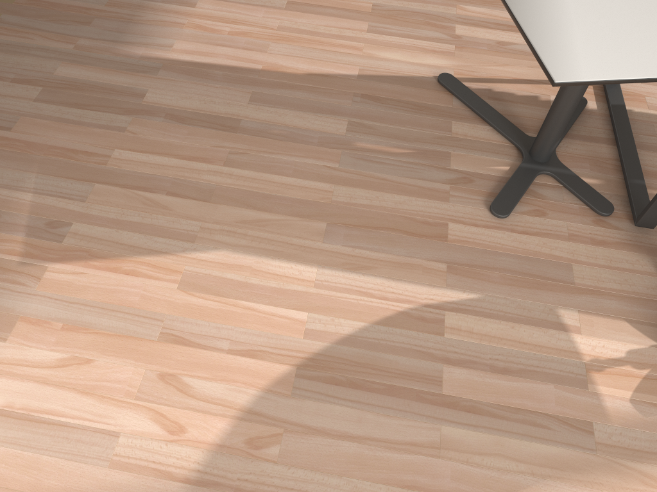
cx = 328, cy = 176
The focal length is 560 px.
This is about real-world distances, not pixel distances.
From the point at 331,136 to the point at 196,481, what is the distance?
1.26 meters

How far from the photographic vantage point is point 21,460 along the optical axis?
1421 mm

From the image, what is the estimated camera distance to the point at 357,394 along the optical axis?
1.57 metres

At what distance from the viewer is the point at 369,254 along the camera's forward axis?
73.4 inches

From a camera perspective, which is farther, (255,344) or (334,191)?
(334,191)

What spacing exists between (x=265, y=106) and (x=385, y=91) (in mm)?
514

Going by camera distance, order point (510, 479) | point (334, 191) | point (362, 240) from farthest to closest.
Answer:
point (334, 191) > point (362, 240) > point (510, 479)

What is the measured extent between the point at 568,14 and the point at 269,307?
122 cm

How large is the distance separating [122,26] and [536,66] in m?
1.89

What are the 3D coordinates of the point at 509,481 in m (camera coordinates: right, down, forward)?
(0.46, 0.78, 1.45)

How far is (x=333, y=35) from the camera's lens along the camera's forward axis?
2622 millimetres

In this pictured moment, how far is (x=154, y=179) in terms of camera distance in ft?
6.64

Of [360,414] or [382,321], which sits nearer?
[360,414]

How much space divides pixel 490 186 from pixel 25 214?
1630 mm

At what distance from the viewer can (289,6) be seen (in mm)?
2756

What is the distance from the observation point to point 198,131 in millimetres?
2186

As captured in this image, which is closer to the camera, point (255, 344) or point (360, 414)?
point (360, 414)

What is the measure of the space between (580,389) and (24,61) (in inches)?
95.4

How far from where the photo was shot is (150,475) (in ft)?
4.64

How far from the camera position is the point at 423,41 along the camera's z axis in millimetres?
2626

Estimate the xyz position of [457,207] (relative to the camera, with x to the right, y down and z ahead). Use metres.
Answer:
(0.46, 0.11, 2.01)

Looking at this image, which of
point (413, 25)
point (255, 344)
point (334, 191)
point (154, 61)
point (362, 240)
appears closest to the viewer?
point (255, 344)

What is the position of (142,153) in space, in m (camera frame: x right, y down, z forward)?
(-0.69, -0.09, 2.10)
